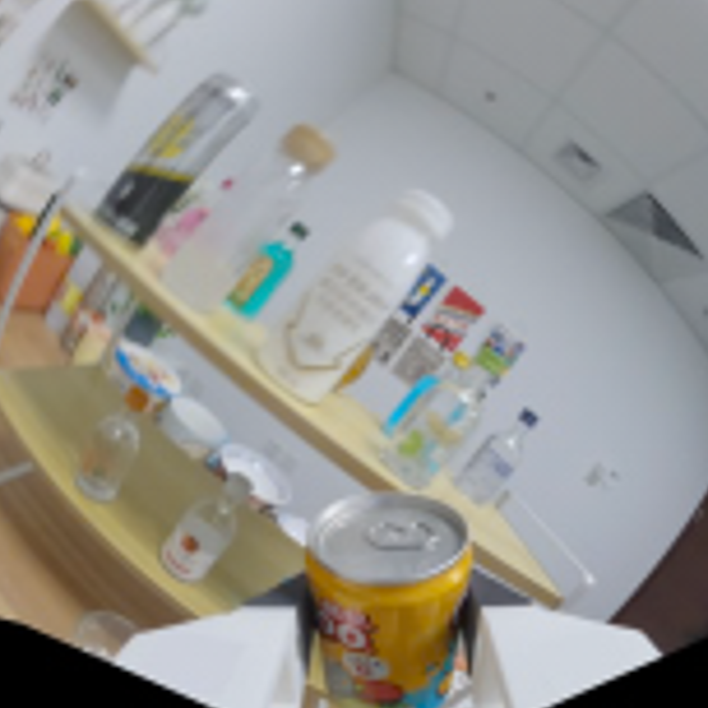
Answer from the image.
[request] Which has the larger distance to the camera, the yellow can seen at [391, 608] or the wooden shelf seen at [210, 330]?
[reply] wooden shelf
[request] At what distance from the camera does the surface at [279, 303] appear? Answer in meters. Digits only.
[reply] 2.079
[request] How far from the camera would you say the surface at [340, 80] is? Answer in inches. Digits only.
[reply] 69.7
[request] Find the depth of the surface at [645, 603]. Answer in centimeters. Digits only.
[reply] 180.1
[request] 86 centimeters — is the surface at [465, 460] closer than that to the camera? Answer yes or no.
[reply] No.
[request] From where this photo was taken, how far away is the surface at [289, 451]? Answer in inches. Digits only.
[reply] 82.3
